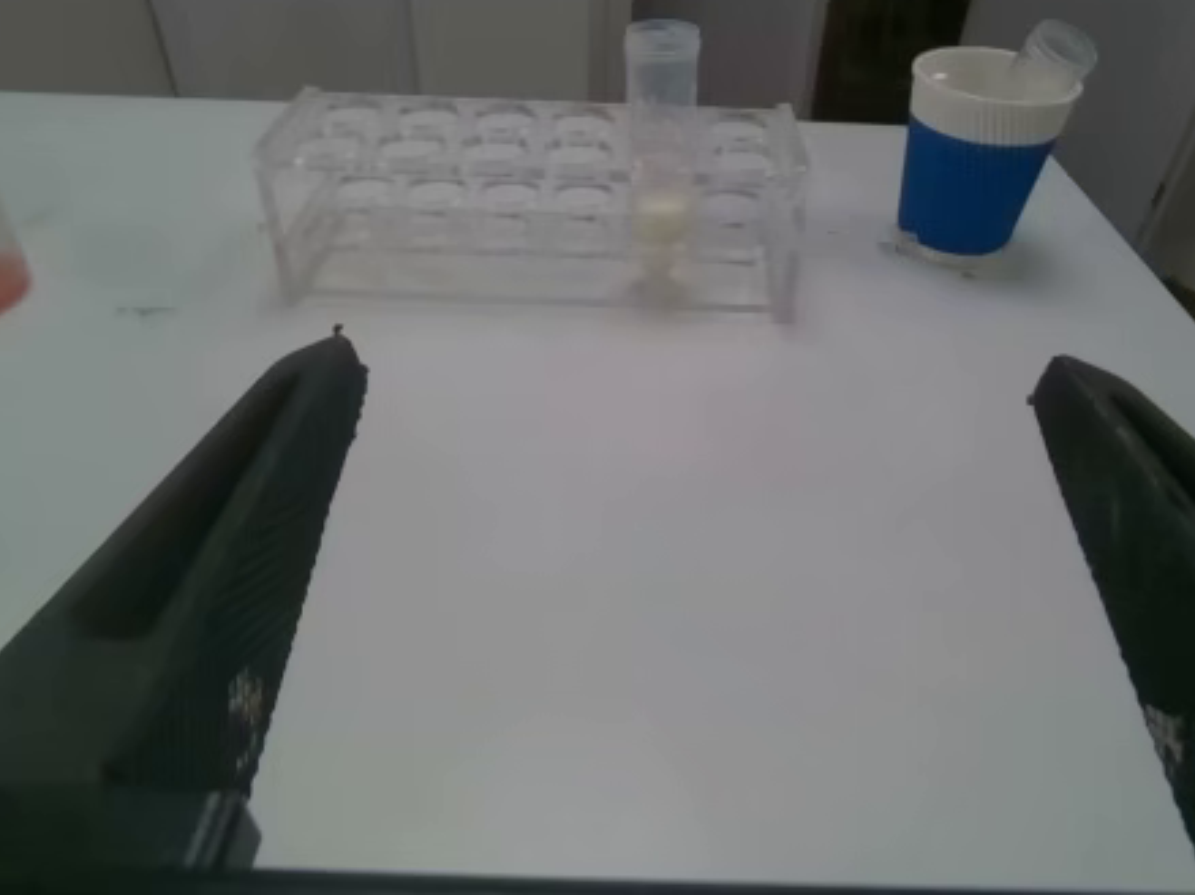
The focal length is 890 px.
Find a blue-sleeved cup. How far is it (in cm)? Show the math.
Pixel: (986, 118)
Edges: (923, 252), (1009, 51)
Apparent size = √((1009 − 923)² + (252 − 51)²) = 219 px
Real size ≈ 10.5 cm
Distance from the camera = focal length × real size ÷ apparent size = 890 × 10.5 ÷ 219 = 42.7 cm
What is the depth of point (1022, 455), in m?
0.347
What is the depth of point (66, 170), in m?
0.515
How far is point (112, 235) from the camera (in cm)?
45.9
